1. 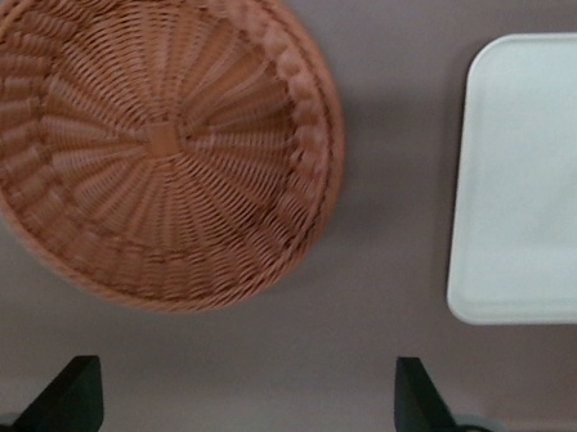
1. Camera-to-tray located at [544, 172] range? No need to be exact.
about 0.44 meters
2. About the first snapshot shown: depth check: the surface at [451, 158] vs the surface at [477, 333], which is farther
the surface at [477, 333]
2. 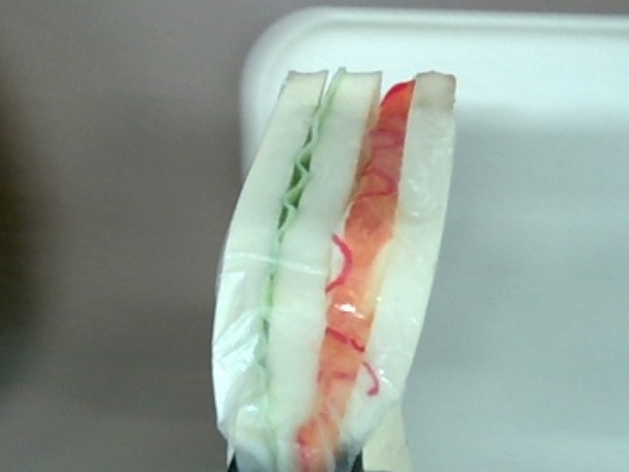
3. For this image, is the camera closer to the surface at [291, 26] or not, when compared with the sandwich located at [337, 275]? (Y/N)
N
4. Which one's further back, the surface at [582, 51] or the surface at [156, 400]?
the surface at [156, 400]
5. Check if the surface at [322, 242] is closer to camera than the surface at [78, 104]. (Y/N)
Y
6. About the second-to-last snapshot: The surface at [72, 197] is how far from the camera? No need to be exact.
about 0.45 meters
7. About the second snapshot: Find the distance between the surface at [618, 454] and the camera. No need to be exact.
about 0.31 meters
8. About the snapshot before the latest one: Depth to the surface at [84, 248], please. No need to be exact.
about 0.45 meters
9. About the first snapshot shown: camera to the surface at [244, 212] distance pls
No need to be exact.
about 0.45 meters
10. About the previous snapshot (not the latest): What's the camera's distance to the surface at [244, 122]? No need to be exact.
about 0.42 meters
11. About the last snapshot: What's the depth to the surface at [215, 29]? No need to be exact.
about 0.27 meters
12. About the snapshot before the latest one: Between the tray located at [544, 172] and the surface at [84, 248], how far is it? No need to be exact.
about 0.41 meters
